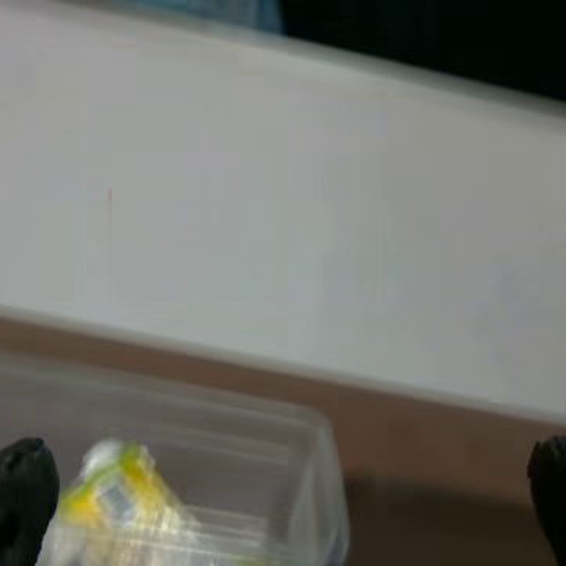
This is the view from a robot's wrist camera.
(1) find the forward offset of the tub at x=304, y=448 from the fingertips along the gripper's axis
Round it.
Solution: 20 cm
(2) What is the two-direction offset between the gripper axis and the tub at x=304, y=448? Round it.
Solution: 1 cm to the right, 19 cm down
